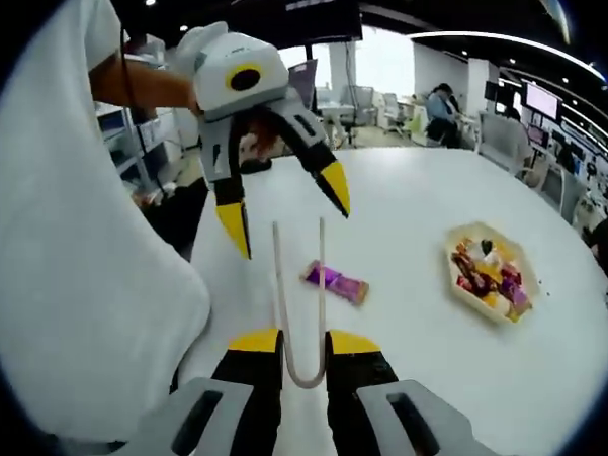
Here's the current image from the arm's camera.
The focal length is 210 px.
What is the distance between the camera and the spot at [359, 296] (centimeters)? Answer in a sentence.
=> Relative to the camera, the spot at [359, 296] sits at a depth of 24.4 cm.
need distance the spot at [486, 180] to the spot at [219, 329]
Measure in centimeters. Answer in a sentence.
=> From the spot at [486, 180] to the spot at [219, 329] it is 85.1 cm.
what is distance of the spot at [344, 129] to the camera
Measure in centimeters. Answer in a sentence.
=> The spot at [344, 129] sits 254.7 cm from the camera.
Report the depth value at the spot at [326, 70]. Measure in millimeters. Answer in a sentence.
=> The spot at [326, 70] is at a depth of 3735 mm.
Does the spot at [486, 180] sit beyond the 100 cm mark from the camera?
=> No.
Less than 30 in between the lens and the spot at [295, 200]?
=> Yes.
